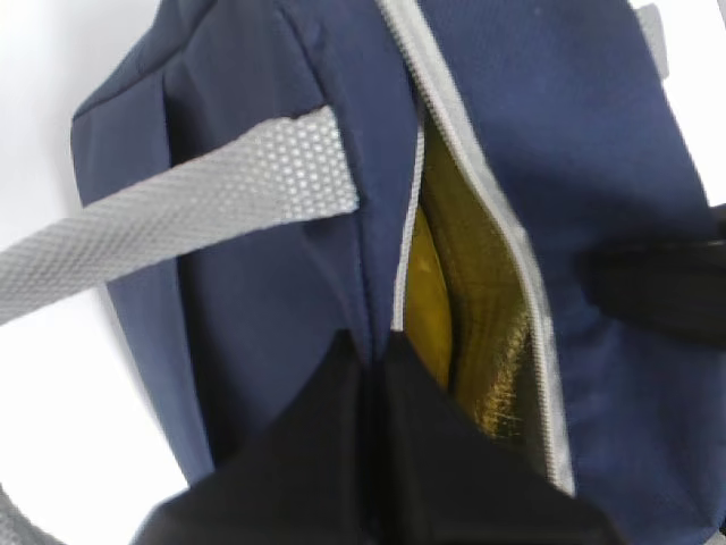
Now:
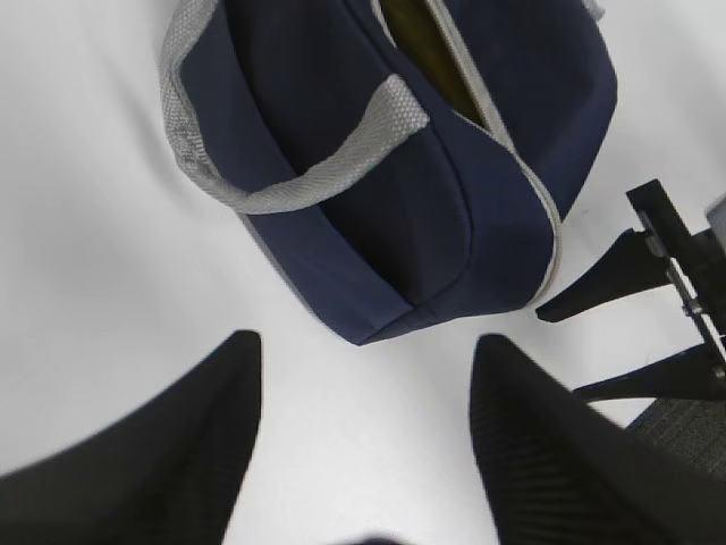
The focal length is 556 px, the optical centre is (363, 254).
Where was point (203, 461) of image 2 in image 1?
on the gripper
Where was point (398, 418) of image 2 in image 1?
out of view
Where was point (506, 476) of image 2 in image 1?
on the gripper
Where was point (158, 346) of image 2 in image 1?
out of view
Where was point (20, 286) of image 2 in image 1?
out of view
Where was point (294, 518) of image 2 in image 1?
out of view
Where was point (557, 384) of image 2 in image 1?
on the gripper
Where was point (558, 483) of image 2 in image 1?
on the gripper
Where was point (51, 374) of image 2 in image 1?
out of view
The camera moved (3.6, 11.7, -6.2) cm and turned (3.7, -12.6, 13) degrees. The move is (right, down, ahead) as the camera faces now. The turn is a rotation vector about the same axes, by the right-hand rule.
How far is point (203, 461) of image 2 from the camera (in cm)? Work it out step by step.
In image 1: it moves with the camera, so can't triangulate
Depth ≈ 8.0 cm
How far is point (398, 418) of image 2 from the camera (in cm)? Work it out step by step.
In image 1: out of view, so can't triangulate
Depth ≈ 31.0 cm
